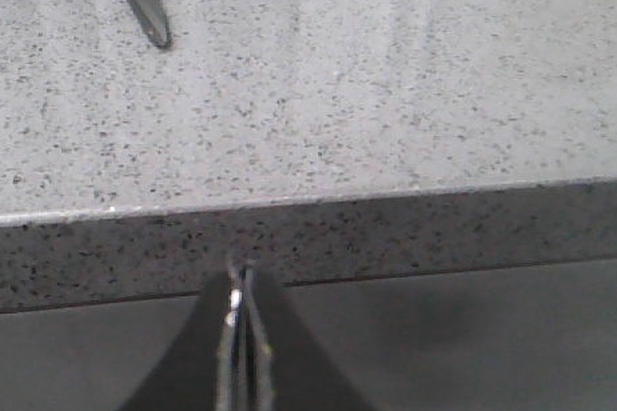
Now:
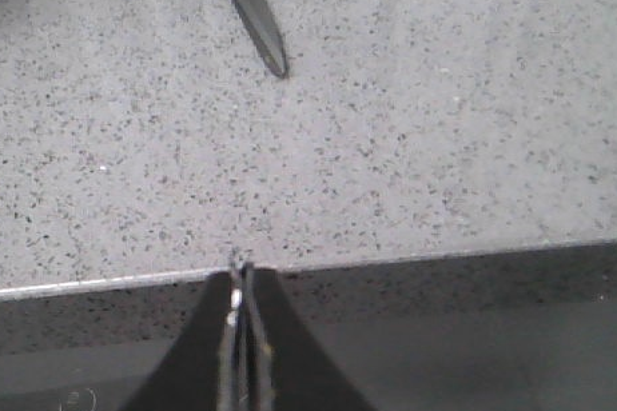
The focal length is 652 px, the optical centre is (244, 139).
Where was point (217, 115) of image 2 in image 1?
[92, 78]
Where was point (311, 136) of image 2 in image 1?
[190, 98]
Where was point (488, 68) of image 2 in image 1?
[366, 50]
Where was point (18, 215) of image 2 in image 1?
out of view
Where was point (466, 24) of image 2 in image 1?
[348, 17]
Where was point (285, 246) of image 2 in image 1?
[152, 189]
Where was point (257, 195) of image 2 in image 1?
[127, 146]
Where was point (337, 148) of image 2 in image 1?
[215, 109]
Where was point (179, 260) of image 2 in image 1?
[32, 202]
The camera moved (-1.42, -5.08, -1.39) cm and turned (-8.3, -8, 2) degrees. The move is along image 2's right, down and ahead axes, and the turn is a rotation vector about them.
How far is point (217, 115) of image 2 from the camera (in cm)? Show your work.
In image 1: (92, 78)
Lens distortion: small
Corrected for the turn = (92, 78) rotated by (8.3, 8, -2) degrees = (180, -13)
Shift in y = -13 - 115 = -128 px
Pixels from centre = -13 - 139 = -152 px
Depth = (focal length * move down - pixels from centre * move ahead) / shift = (652 * (-5.08) - (-152) * (-1.39)) / (-128) = (-3312.16 - 211.28) / (-128) = -3523.44 / (-128) = 27.5 cm
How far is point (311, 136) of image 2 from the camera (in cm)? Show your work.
In image 1: (190, 98)
Lens distortion: small
Corrected for the turn = (190, 98) rotated by (8.3, 8, -2) degrees = (278, 2)
Shift in y = 2 - 136 = -134 px
Pixels from centre = 2 - 139 = -137 px
Depth = (focal length * move down - pixels from centre * move ahead) / shift = (652 * (-5.08) - (-137) * (-1.39)) / (-134) = (-3312.16 - 190.43) / (-134) = -3502.59 / (-134) = 26.1 cm
